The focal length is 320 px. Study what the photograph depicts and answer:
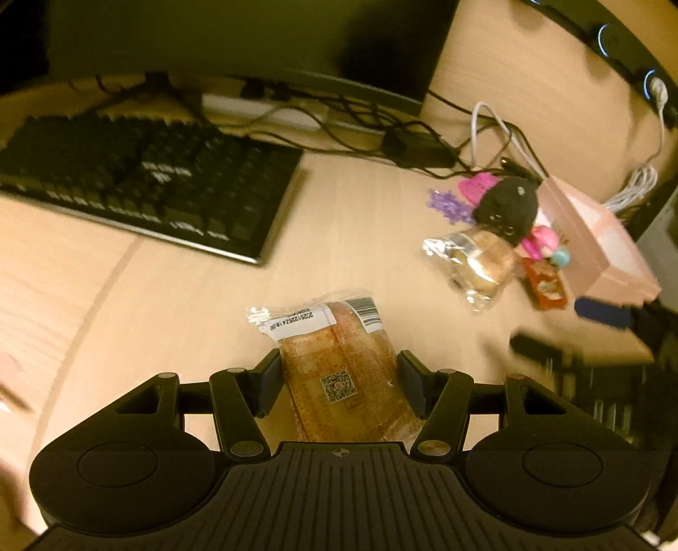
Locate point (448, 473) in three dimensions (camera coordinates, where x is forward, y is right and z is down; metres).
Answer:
(0.052, 0.022, 0.039)

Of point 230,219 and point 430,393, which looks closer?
point 430,393

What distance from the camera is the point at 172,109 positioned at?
35.0 cm

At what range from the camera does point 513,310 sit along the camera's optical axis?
27.7cm

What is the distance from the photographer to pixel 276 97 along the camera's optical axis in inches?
15.29

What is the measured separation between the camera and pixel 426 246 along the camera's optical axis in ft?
0.951

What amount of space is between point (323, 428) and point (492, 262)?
21.1cm

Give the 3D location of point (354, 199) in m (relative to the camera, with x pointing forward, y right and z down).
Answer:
(0.323, 0.015, -0.083)

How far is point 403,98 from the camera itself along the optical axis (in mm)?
290

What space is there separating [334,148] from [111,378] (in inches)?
14.04

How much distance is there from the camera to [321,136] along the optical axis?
0.400 meters

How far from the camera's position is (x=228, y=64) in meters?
0.269

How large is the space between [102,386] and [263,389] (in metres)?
0.130

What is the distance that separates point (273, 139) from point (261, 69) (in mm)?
104

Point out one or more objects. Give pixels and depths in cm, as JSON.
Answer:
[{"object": "white power strip", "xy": [261, 109], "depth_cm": 38.1}, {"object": "black keyboard", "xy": [140, 186], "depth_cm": 21.7}, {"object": "wrapped bread packet", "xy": [339, 364], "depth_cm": 13.7}, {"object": "monitor", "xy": [237, 38], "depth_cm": 24.6}, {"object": "power brick", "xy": [418, 148], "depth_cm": 38.7}]

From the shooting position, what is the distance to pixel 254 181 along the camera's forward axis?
24.3 centimetres

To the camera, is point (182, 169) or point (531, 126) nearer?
point (182, 169)

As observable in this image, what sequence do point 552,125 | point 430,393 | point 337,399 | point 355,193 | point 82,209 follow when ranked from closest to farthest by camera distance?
point 430,393
point 337,399
point 82,209
point 355,193
point 552,125
